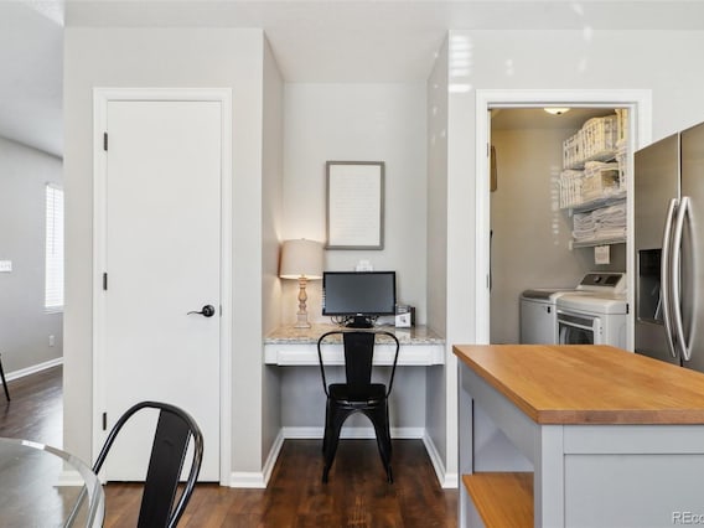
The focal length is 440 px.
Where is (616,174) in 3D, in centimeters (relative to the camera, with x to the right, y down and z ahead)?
(201, -68, 334)

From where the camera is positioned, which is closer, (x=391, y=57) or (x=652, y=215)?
(x=652, y=215)

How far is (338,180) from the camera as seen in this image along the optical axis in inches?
130

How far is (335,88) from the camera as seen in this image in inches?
130

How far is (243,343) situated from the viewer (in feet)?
8.34

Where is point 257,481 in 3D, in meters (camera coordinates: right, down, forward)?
(-0.54, 1.23, 2.51)

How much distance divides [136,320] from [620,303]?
2.90 metres

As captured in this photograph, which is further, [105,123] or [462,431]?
[105,123]

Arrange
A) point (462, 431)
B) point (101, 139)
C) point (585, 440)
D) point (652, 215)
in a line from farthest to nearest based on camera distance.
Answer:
point (101, 139), point (652, 215), point (462, 431), point (585, 440)

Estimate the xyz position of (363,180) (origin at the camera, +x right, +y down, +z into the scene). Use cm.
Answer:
(9, -63, 331)

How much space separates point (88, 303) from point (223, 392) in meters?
0.93

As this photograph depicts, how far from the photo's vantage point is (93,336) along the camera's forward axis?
255cm

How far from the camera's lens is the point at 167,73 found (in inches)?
101

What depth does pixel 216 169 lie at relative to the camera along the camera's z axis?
8.38 feet

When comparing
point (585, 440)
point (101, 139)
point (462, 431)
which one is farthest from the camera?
point (101, 139)

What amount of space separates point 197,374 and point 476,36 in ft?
8.24

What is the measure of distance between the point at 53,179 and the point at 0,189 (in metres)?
0.83

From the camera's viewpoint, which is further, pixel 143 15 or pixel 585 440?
pixel 143 15

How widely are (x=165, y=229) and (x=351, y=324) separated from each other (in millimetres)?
1373

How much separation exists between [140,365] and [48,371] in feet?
11.7

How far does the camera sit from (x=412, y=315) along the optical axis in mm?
3250

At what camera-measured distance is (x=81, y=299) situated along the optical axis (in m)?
2.55

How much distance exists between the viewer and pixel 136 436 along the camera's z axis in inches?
100
